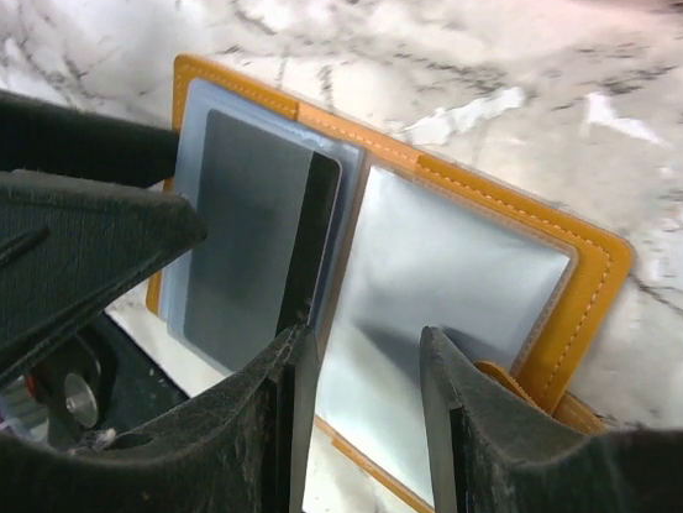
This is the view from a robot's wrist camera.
Q1. depth check: the surface at (304, 234) beyond the surface at (418, 139)?
[a] Yes
[b] No
A1. [a]

Q2. For this image, is the surface at (201, 223) less than 10 cm away from the camera?
[a] No
[b] Yes
A2. [a]

Q3. How far is the surface at (418, 139) to the surface at (147, 249)?
[a] 2.8 cm
[b] 7.7 cm
[c] 4.7 cm
[d] 1.7 cm
A3. [b]

Q4. Estimate the true distance between the surface at (201, 223) and the surface at (672, 245).
[a] 11.6 cm
[b] 27.2 cm
[c] 7.6 cm
[d] 17.7 cm
A4. [a]

Q5. Which is the closer of the two, the surface at (252, 139) or the surface at (672, 245)?
[a] the surface at (672, 245)
[b] the surface at (252, 139)
A5. [a]

Q6. Camera distance of the surface at (82, 79)?
[a] 14.3 cm
[b] 23.7 cm
A6. [b]

